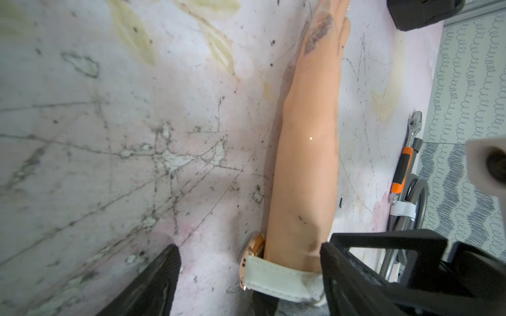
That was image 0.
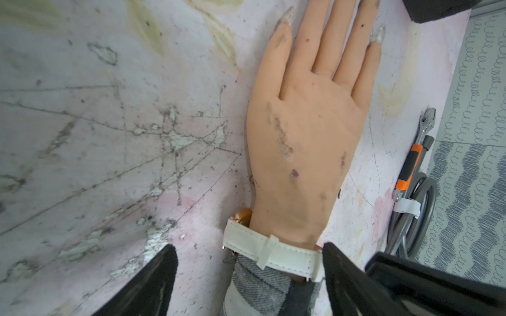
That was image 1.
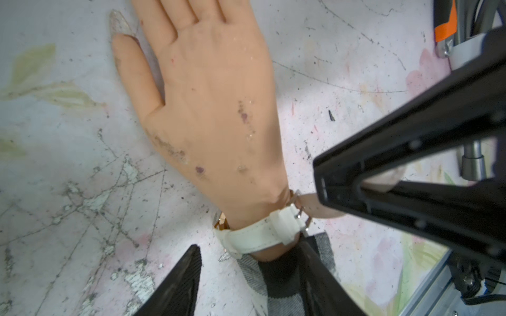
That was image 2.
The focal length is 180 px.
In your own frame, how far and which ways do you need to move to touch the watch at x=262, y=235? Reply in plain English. It needs 7 mm right, 6 mm up and 7 mm forward.
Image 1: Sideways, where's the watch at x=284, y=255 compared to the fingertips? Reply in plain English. Approximately 22 mm right.
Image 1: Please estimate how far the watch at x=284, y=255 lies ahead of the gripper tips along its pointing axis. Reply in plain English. Around 9 mm forward.
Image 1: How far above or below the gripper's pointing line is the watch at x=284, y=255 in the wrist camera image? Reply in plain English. 15 mm down in the tool frame.
